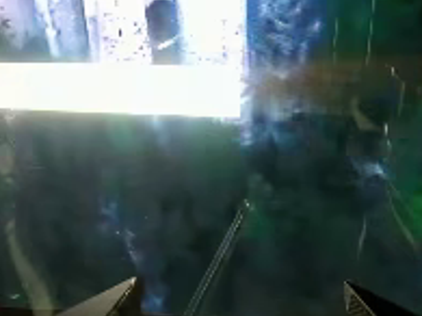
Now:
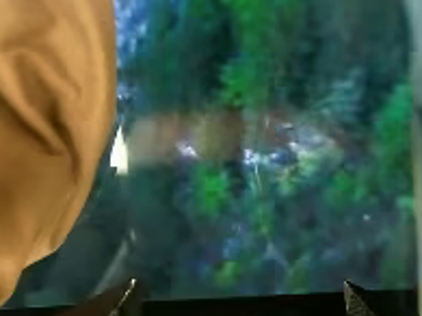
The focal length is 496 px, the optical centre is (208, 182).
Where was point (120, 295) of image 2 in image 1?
on the gripper
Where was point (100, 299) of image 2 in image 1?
on the gripper
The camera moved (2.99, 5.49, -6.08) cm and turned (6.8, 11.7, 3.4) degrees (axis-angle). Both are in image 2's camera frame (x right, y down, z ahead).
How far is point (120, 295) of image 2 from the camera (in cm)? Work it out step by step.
In image 1: it moves with the camera, so can't triangulate
Depth by eye ≈ 17.3 cm
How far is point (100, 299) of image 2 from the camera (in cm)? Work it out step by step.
In image 1: it moves with the camera, so can't triangulate
Depth by eye ≈ 16.7 cm
